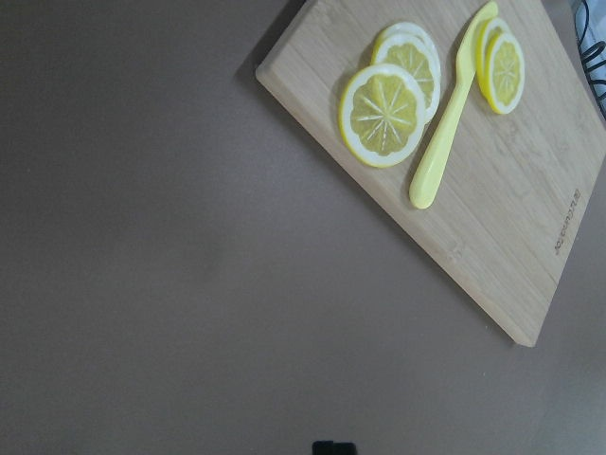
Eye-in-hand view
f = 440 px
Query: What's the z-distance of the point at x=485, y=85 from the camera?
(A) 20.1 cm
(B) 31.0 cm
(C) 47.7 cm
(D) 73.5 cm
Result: B
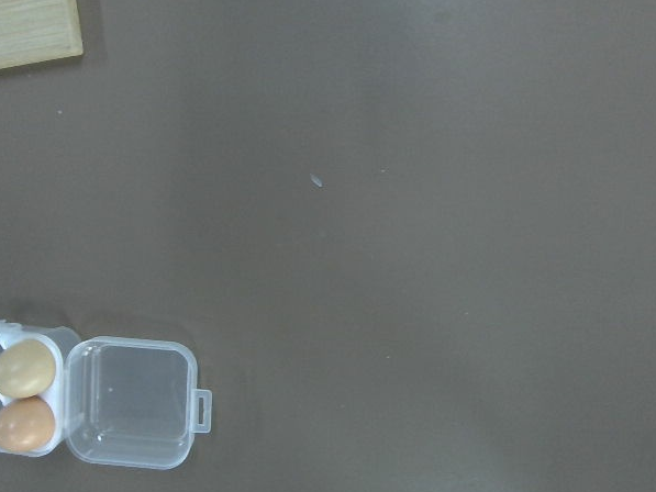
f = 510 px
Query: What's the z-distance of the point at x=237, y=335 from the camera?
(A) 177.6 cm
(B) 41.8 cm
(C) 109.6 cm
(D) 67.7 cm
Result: B
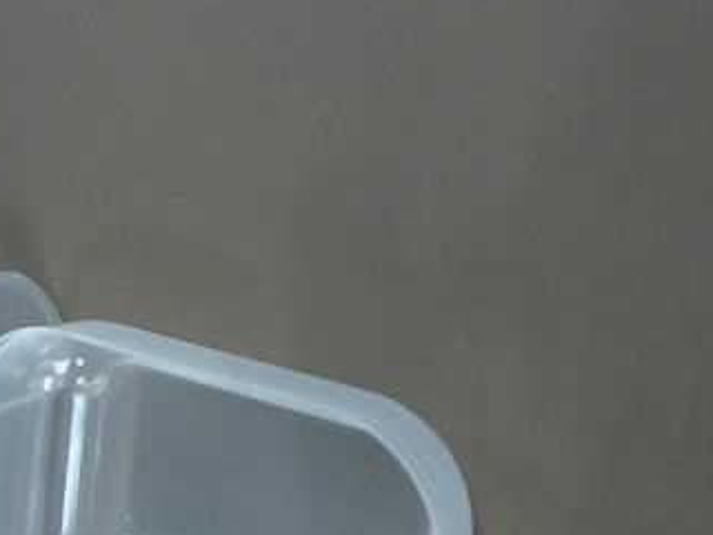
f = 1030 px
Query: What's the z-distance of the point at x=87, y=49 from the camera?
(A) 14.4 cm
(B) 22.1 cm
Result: B
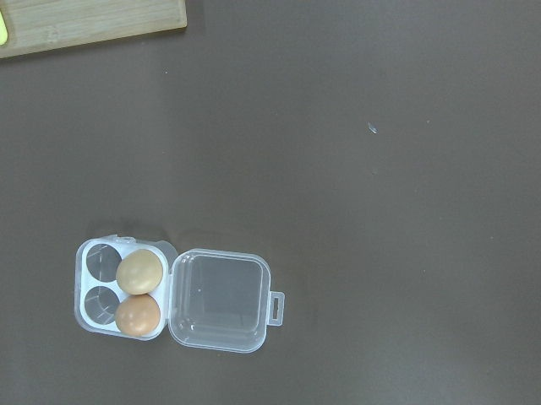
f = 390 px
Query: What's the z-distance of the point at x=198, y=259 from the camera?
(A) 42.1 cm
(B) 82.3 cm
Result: A
